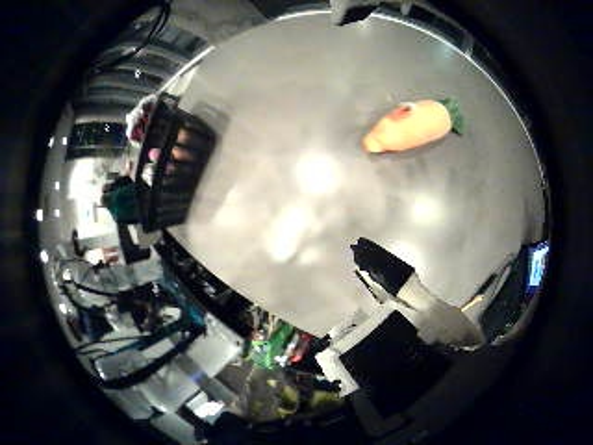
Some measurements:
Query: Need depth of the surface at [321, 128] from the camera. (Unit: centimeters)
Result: 21.2 centimeters
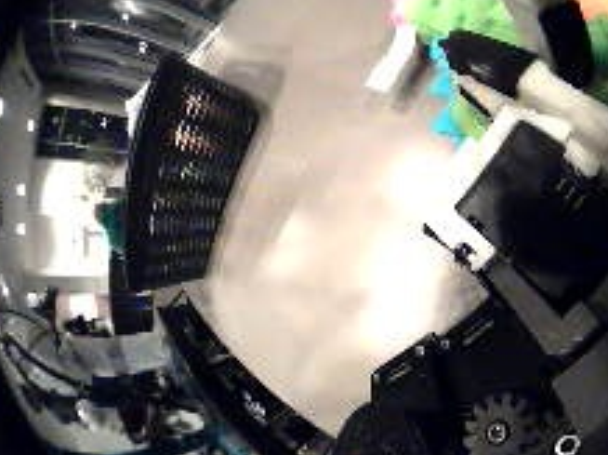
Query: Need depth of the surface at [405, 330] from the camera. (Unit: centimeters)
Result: 13.4 centimeters
